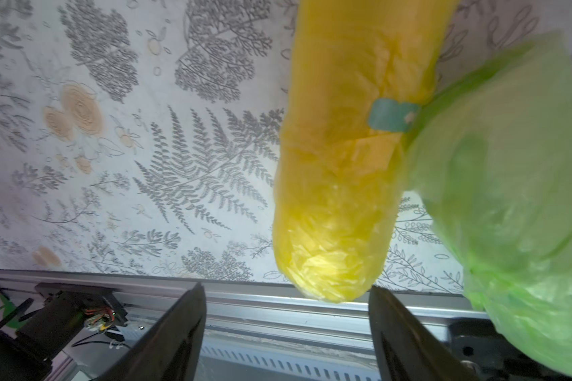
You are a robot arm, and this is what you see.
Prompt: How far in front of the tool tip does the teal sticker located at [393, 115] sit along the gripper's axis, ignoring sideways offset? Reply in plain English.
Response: The approach depth from the fingertips to the teal sticker located at [393, 115] is about 0.019 meters.

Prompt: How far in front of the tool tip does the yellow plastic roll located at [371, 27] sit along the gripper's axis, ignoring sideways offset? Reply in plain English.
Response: The approach depth from the fingertips to the yellow plastic roll located at [371, 27] is about 0.020 meters.

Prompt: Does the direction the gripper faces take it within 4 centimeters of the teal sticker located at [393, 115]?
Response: no

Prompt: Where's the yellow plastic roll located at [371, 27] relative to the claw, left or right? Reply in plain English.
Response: To bring the tool in line with the yellow plastic roll located at [371, 27], nudge it right.

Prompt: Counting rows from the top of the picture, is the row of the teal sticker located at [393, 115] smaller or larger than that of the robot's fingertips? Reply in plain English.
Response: The row number is smaller for the teal sticker located at [393, 115].

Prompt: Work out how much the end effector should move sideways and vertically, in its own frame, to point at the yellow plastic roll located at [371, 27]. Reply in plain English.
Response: The sideways and vertical offset from the gripper's axis to the yellow plastic roll located at [371, 27] is 0.026 meters to the right and 0.095 meters up.

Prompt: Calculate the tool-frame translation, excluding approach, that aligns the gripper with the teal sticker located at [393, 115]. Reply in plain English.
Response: To line the gripper up with the teal sticker located at [393, 115] in its own frame, it should move 0.038 meters to the right and 0.069 meters up.

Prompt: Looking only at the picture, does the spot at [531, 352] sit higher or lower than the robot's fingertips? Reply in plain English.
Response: In the picture, the spot at [531, 352] appears lower than the robot's fingertips.

